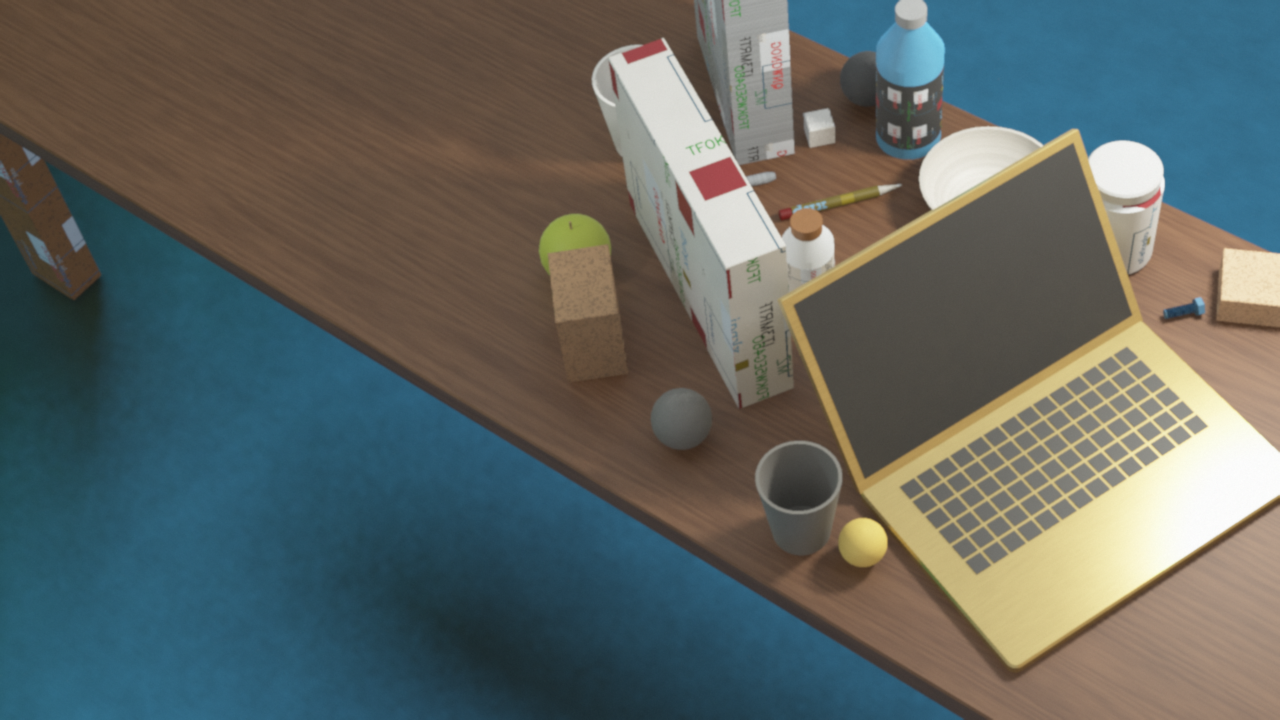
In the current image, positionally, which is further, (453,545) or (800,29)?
(800,29)

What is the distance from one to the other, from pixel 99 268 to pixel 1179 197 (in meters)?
1.606

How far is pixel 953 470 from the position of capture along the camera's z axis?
1.817 m

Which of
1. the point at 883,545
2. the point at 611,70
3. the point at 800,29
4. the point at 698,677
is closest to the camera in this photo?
the point at 883,545

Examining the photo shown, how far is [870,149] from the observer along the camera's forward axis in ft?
6.782

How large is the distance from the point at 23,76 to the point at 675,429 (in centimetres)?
91.2

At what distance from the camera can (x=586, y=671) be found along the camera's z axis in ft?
8.421

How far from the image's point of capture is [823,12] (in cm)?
321.4

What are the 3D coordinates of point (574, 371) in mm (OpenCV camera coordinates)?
(-62, 11, 1916)

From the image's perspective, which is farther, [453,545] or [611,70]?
[453,545]

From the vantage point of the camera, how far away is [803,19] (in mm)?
3209

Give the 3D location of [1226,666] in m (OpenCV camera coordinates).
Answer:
(0.493, 0.258, 1.695)

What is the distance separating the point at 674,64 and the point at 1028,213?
352 millimetres

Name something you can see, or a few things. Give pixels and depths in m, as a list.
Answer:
- bottle (807, 248): 1.889 m
- block (819, 127): 2.056 m

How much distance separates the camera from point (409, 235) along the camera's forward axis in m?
2.057

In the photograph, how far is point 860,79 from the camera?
2.060 m

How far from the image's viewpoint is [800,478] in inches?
70.59

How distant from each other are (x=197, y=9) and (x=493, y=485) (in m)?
0.792
